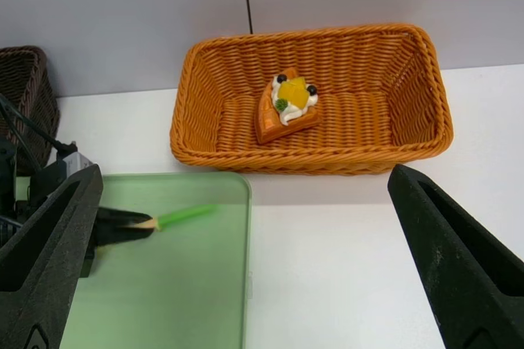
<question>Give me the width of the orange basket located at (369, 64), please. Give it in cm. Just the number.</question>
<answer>18.2</answer>
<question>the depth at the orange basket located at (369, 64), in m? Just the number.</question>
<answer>0.485</answer>
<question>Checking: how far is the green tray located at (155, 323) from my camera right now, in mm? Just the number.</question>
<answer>419</answer>
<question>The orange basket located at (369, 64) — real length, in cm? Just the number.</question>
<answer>29.5</answer>
